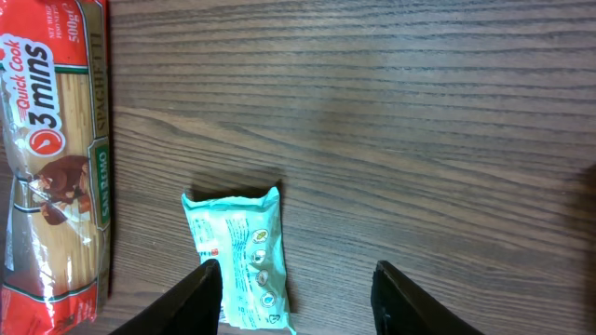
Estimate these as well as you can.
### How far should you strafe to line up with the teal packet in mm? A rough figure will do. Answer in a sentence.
Centering the tool tip on the teal packet calls for a sideways translation of 45 mm to the left.

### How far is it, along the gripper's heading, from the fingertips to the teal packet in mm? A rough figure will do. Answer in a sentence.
The fingertips would draw even with the teal packet after a forward move of 111 mm.

